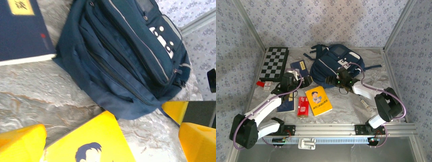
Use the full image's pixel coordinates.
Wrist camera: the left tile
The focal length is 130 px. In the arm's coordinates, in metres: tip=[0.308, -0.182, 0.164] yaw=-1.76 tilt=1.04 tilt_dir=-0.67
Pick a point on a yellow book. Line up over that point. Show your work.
Yellow book: pixel (98, 141)
Spot straight below the gripper: (52, 135)
Offset right in the image ≈ 0.074 m
Offset up in the image ≈ -0.008 m
Image right, in the arm's axes = (cos(yaw), sin(yaw)) = (cos(-1.76), sin(-1.76)) = (-0.188, -0.982)
Image up, in the arm's axes = (-sin(yaw), cos(yaw)) = (0.982, -0.188)
Move = offset right · image right + offset up · image up = 0.074 · (-0.188, -0.982) + (-0.008) · (0.982, -0.188) = (-0.022, -0.071) m
Target = tip + move = (0.308, -0.182) + (-0.022, -0.071) = (0.286, -0.253) m
Length of the move = √((-0.022)² + (-0.071)²) = 0.074 m
Lined up before moving (within 0.02 m)? 0.074 ≥ 0.02, so no
